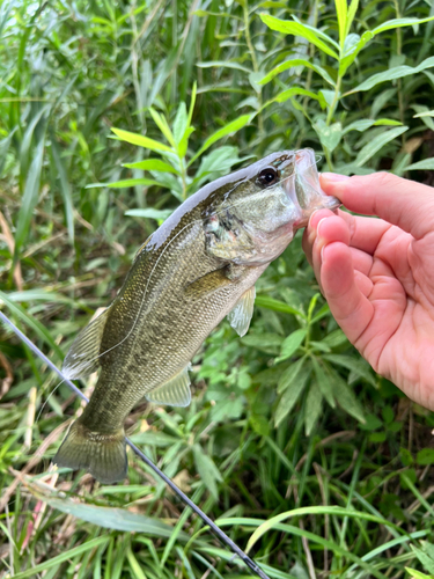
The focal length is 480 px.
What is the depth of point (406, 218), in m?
0.261
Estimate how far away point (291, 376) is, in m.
0.318
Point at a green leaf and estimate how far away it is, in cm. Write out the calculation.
Pixel: (104, 514)
Edges: (26, 485), (188, 539)
Apparent span = sqrt((188 - 26)**2 + (539 - 485)**2) = 171 px
True span ~ 12.5 cm
Depth = focal length * true span / apparent span = 480 * 12.5 / 171 = 35.1 cm
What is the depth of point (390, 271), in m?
0.316
